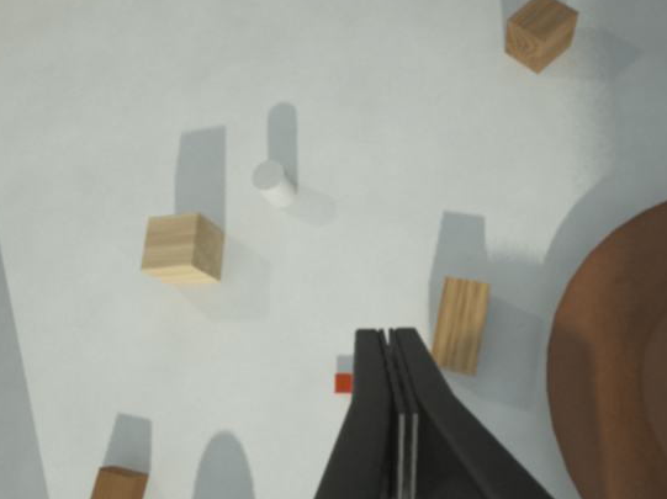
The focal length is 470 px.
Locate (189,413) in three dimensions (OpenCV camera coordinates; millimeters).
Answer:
(-99, 113, 327)

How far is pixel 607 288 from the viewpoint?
0.881 feet

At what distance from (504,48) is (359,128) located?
12.4 centimetres

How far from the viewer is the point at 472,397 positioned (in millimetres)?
281

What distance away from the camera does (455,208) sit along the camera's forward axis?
32.5 centimetres

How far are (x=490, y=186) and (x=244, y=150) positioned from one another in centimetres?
19.8

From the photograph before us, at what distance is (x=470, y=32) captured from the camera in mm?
371

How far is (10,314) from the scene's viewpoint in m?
1.405

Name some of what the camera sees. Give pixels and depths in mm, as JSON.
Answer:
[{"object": "block", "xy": [460, 325], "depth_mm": 275}, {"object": "cube", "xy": [183, 249], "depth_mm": 325}]

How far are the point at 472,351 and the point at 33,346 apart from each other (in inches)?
13.36

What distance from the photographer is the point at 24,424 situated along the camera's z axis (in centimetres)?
126.3

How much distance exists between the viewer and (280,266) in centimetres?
34.6

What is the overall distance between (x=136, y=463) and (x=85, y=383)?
76mm

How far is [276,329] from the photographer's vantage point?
33.0 cm

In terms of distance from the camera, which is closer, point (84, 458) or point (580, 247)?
point (580, 247)

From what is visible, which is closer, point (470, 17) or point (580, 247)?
point (580, 247)

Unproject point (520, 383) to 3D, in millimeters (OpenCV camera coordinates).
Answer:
(110, 79, 277)
